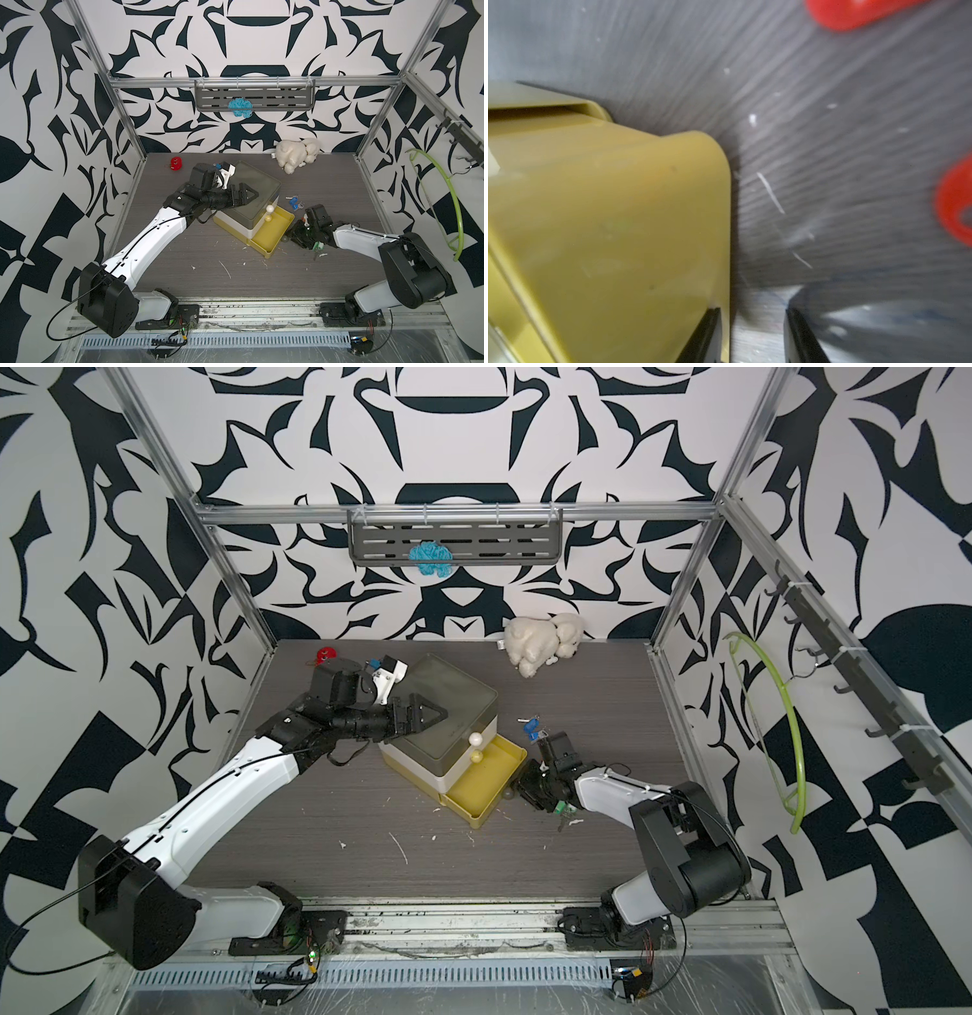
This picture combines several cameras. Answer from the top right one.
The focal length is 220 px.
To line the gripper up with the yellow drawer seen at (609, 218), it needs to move 3.7cm to the left.
